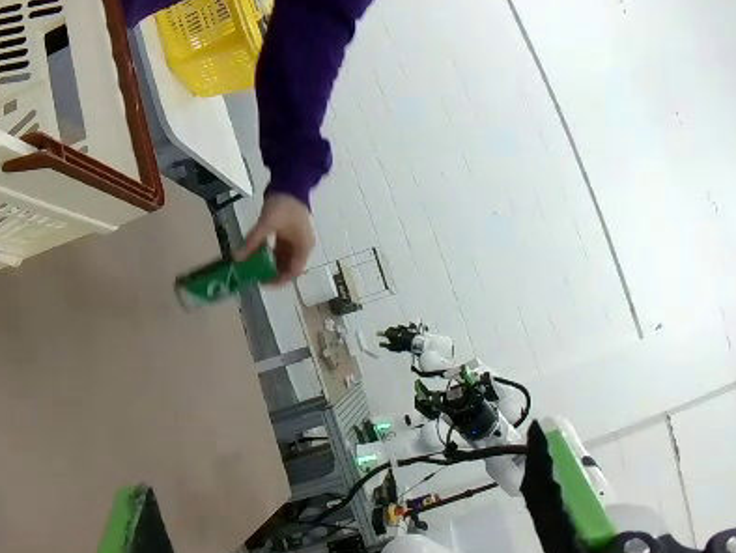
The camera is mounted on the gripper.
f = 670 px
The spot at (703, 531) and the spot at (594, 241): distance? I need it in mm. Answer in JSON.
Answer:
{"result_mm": 2115}
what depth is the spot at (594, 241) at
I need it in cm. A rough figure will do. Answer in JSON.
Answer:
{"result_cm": 420}
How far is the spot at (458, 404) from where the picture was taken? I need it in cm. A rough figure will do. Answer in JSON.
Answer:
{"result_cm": 122}
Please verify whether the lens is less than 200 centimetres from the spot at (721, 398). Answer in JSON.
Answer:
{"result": false}
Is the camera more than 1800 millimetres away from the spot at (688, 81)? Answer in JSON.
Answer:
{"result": true}
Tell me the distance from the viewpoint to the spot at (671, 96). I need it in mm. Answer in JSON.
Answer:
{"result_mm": 4062}
